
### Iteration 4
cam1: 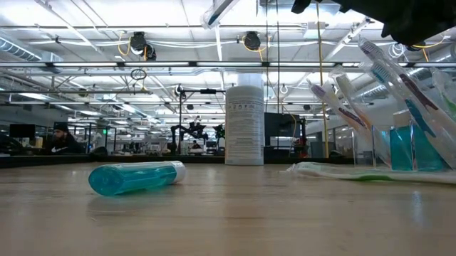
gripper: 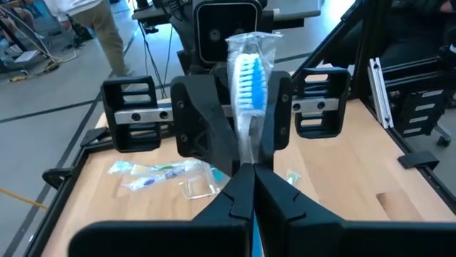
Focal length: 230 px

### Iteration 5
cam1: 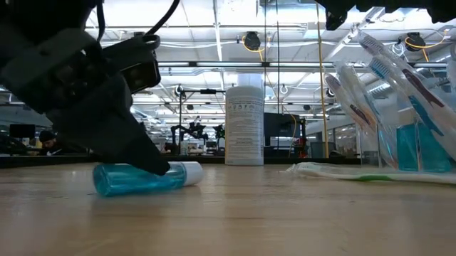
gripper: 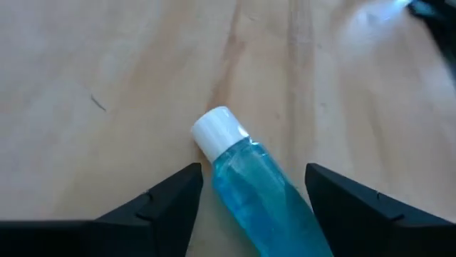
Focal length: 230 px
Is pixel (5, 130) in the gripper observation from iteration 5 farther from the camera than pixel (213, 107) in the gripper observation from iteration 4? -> Nope
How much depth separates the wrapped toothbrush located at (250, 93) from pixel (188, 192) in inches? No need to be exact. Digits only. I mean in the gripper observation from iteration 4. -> 14
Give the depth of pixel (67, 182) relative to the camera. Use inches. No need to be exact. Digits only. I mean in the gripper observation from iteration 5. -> 3
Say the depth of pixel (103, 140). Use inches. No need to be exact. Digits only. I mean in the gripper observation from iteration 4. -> 25
